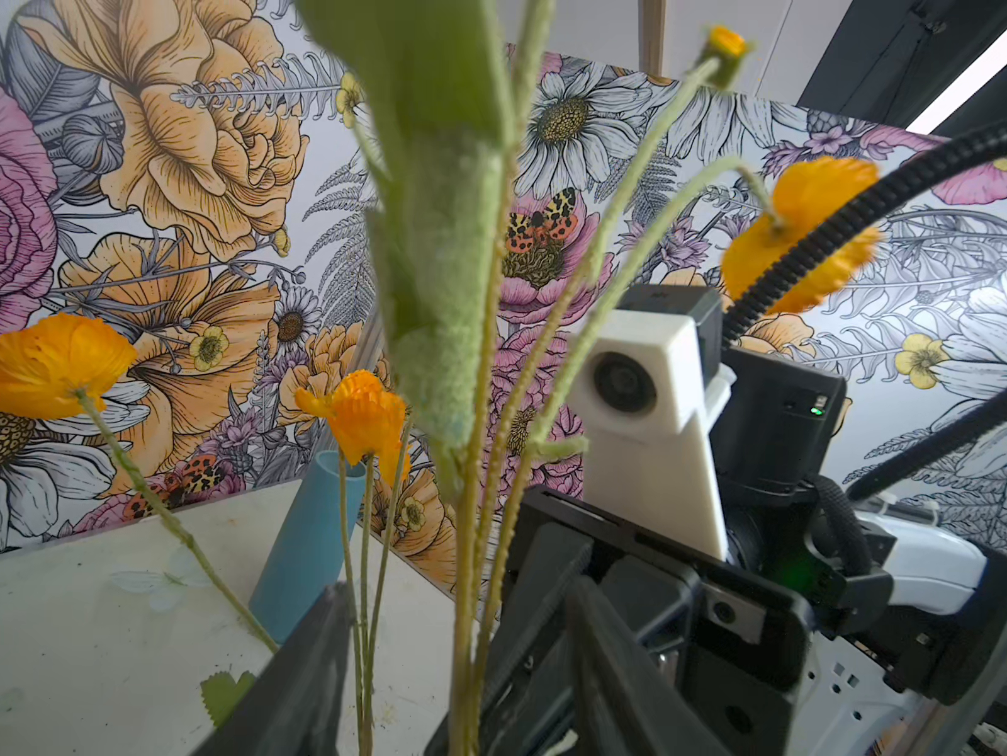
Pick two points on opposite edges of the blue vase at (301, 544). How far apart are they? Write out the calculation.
Actual span: about 8.7 cm
Endpoints: (278, 534), (342, 562)
Span in the image = sqrt((342 - 278)^2 + (562 - 534)^2) = 70 px
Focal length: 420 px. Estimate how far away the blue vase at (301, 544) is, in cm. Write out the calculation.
Distance = focal length * actual span / span in the image = 420 * 8.7 / 70 = 52.2 cm
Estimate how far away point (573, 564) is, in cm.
13.8
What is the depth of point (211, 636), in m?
0.500
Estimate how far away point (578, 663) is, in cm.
8.6
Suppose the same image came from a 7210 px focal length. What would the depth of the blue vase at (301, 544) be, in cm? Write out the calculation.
Distance = focal length * actual span / span in the image = 7210 * 8.7 / 70 = 896.1 cm
